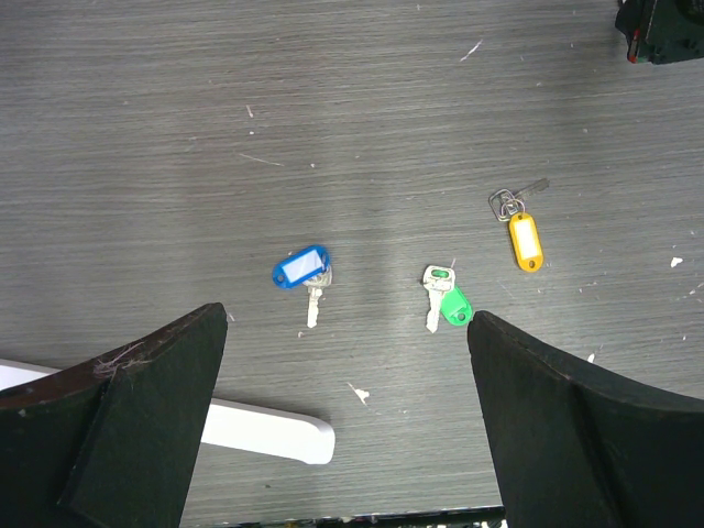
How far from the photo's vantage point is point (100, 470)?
0.076 meters

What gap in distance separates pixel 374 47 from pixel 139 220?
0.777ft

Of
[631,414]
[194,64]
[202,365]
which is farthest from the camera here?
[194,64]

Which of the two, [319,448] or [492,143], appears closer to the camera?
[319,448]

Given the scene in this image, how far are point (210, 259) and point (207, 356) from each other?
23.0 centimetres

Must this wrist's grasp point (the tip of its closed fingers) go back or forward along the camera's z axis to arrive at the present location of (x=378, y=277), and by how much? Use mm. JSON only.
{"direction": "forward", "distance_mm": 198}

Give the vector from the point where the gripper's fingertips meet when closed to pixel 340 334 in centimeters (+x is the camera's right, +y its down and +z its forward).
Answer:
(-0.7, 3.9, 19.8)

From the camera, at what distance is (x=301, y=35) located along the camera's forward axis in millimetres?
347

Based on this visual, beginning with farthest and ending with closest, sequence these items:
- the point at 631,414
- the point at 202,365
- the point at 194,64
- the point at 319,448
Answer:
the point at 194,64, the point at 319,448, the point at 202,365, the point at 631,414

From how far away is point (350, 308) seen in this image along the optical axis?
0.347 metres

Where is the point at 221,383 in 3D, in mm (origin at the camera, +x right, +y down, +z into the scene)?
(-105, 95, 346)

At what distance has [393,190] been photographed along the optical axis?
34.8 cm

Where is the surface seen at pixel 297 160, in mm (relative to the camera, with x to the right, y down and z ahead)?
(-44, -85, 347)

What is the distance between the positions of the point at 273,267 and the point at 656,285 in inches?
12.34

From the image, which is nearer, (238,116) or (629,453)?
(629,453)

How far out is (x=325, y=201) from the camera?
0.347 m

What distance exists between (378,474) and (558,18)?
0.401m

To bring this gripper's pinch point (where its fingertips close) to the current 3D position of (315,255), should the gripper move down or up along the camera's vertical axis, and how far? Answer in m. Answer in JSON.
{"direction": "up", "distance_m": 0.025}

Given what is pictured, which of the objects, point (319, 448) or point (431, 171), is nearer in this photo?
point (319, 448)

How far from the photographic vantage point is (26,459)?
5.9 cm

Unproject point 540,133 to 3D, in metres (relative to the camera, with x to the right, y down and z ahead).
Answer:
(0.154, -0.108, 0.349)

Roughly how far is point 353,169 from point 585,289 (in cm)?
21.3

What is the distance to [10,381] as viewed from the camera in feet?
1.048

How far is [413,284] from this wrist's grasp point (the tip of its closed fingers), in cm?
20.5

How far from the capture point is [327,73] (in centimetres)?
34.8

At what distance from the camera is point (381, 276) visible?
0.348 m

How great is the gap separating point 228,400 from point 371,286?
0.484ft
